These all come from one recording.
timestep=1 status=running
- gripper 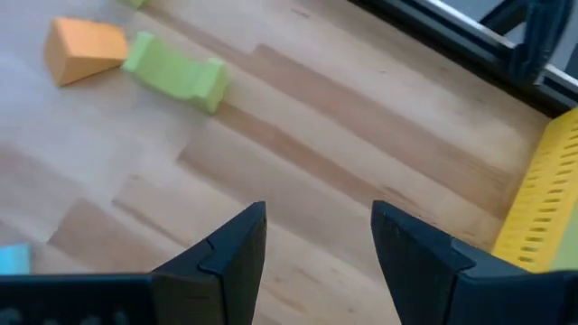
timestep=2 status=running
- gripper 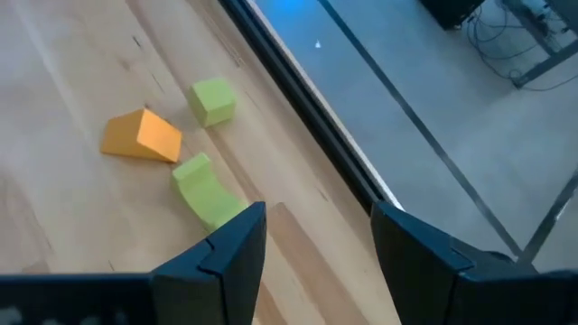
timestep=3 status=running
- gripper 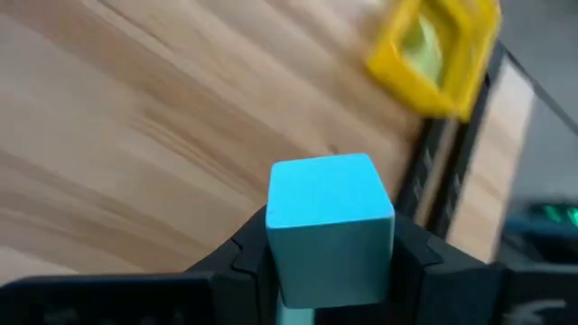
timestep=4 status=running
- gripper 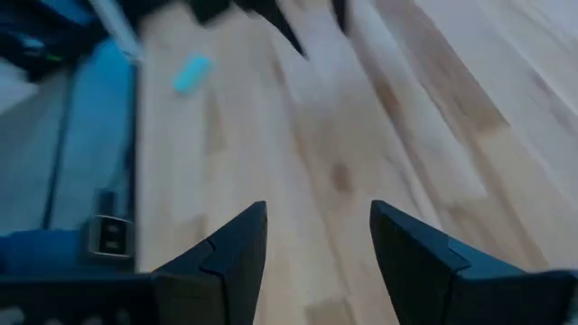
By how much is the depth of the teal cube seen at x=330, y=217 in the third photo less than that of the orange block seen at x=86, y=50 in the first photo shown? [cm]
12.4

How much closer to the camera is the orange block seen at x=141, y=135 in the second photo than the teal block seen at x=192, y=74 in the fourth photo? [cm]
19.4

